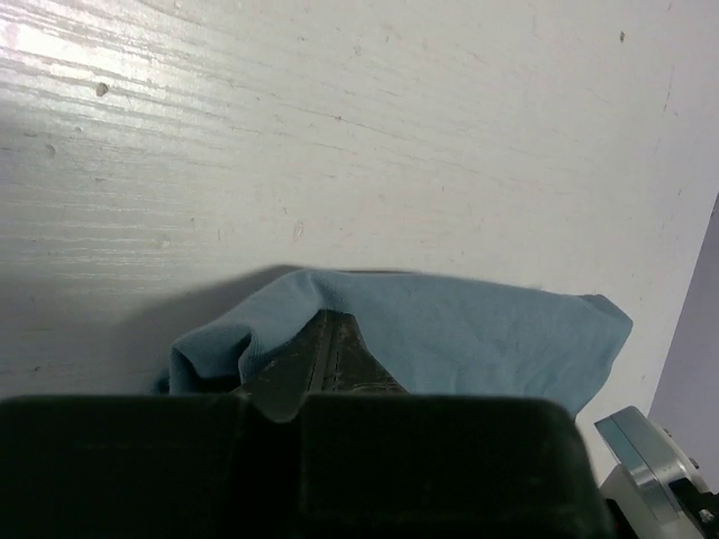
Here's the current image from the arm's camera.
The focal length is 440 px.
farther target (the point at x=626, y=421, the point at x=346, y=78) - The point at x=626, y=421
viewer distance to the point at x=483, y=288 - 209 millimeters
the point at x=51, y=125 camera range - 101 millimeters
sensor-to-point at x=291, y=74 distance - 137 millimeters
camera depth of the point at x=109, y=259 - 117 millimeters
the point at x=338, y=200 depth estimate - 161 millimeters
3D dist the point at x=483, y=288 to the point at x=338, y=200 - 89 millimeters
